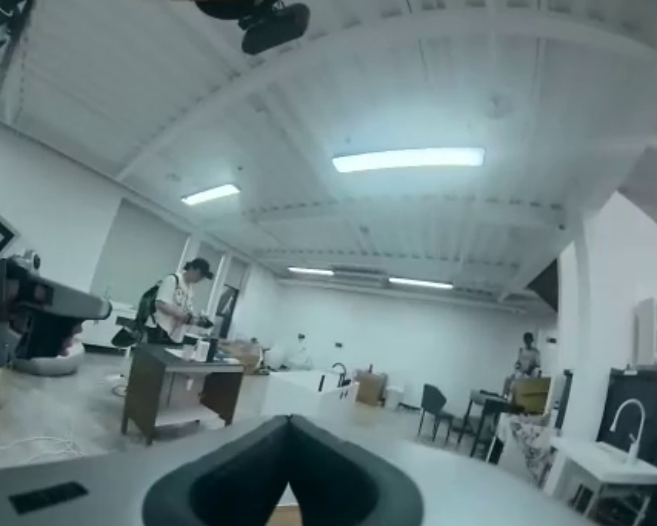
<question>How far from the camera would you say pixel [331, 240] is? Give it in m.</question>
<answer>4.15</answer>
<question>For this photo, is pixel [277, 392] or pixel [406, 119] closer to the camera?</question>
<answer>pixel [406, 119]</answer>
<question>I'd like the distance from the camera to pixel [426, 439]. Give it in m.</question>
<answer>2.56</answer>
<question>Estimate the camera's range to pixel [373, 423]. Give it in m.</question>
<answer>2.90</answer>
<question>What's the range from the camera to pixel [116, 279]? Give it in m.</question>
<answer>2.76</answer>
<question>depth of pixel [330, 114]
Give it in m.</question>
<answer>1.81</answer>
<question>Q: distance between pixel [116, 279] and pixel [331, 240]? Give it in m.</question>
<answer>3.70</answer>
